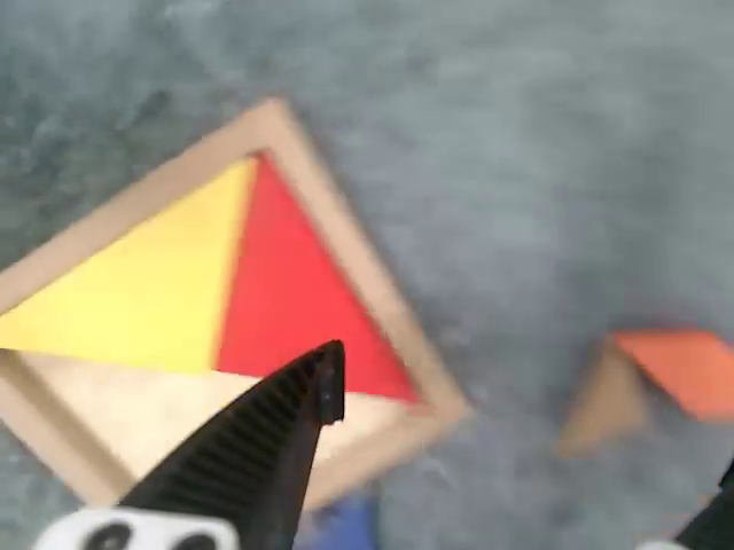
Checking: how far is pixel column 385, row 473 from my camera right now? A rough figure will do.
Answer:
19 cm.
Pixel column 96, row 181 nearer to the lens than pixel column 578, row 476?
Answer:
Yes.
In the actual world, pixel column 148, row 430 is how far from pixel column 578, row 476? A rough figure will do.
Answer:
16 cm.
For this image, determine the depth of pixel column 543, row 499. A rough figure will do.
Answer:
20 cm.
Tell me the distance between pixel column 398, row 115 and pixel column 543, row 499. A rough figure will do.
Answer:
16 cm.
